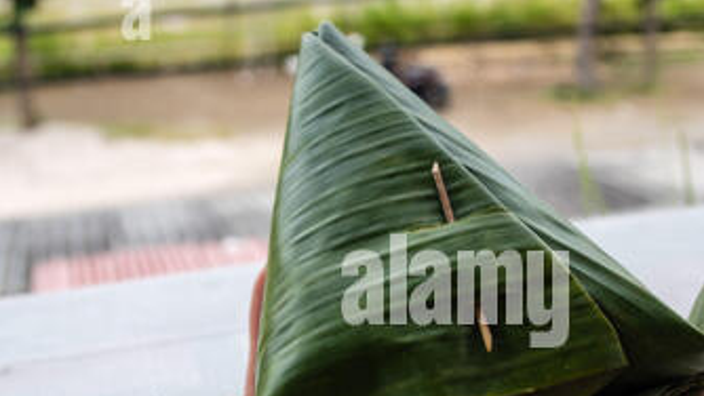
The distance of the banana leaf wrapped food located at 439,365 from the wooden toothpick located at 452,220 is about 5 cm.
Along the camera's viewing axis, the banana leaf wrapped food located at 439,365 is 44 cm out.
